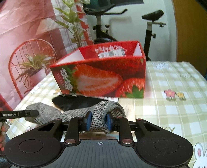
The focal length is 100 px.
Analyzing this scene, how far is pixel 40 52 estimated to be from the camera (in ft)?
1.902

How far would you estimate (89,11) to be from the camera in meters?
0.800

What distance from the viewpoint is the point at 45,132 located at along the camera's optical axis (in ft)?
0.201

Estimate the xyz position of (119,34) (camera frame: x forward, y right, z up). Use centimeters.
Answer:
(116.3, 28.0, 76.9)

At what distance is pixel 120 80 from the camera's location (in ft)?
0.828

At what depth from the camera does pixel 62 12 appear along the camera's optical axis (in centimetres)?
61.1

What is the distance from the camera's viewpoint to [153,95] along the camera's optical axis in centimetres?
26.1

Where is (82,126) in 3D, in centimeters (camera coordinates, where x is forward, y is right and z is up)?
(9.0, -1.6, -3.5)

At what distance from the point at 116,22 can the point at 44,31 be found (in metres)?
0.956

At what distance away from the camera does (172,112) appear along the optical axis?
0.633 feet

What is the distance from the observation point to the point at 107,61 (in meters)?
0.229

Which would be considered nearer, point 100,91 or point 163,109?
point 163,109

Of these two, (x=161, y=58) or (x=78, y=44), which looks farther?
(x=161, y=58)

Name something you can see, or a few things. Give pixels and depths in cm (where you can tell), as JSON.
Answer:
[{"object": "checked tablecloth", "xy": [174, 103], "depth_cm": 21.1}, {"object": "open red box", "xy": [103, 80], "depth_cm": 26.8}, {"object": "grey knitted cloth", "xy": [80, 113]}]

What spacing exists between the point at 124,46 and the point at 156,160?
17.01 inches

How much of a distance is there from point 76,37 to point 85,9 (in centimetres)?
42.7

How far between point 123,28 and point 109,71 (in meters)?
1.176

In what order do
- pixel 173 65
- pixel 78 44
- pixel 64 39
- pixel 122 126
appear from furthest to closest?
pixel 78 44
pixel 64 39
pixel 173 65
pixel 122 126
